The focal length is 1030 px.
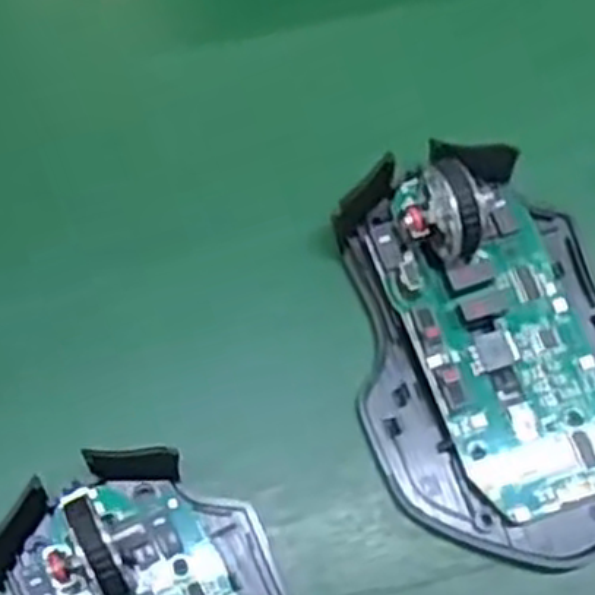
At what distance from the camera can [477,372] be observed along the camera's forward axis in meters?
0.283

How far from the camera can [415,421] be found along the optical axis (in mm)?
284

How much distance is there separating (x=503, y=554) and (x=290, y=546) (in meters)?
0.056

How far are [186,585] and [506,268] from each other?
12.4cm

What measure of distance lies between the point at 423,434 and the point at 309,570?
0.049 metres

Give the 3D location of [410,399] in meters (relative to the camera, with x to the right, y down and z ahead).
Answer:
(0.031, 0.028, 0.286)

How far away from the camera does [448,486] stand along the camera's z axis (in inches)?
10.93

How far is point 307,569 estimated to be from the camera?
0.879 ft

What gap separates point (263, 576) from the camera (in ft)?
0.867

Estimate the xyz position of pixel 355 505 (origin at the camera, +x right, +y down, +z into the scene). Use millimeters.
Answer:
(16, 56, 276)

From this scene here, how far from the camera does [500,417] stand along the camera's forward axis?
10.99 inches

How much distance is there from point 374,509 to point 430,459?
20 millimetres

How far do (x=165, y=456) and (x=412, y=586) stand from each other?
0.073m

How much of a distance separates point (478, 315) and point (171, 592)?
112 mm

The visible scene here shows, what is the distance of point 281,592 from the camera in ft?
0.866

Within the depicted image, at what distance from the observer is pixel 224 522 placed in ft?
0.879

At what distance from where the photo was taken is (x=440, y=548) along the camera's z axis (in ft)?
0.895

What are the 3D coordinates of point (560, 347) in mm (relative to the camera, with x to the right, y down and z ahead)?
(71, 14, 288)
